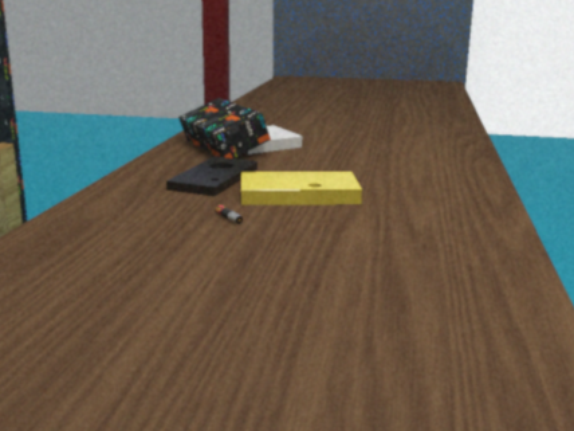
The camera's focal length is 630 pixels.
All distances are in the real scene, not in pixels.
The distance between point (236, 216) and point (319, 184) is 14 centimeters.
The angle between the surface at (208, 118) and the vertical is 70°.
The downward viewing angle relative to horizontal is 20°.
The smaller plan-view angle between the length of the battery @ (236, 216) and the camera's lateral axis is 53°.
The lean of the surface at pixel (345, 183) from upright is 89°.
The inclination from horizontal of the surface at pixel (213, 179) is 2°.
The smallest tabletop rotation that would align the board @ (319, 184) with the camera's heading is 86°.
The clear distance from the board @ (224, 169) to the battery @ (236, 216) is 6 centimeters.
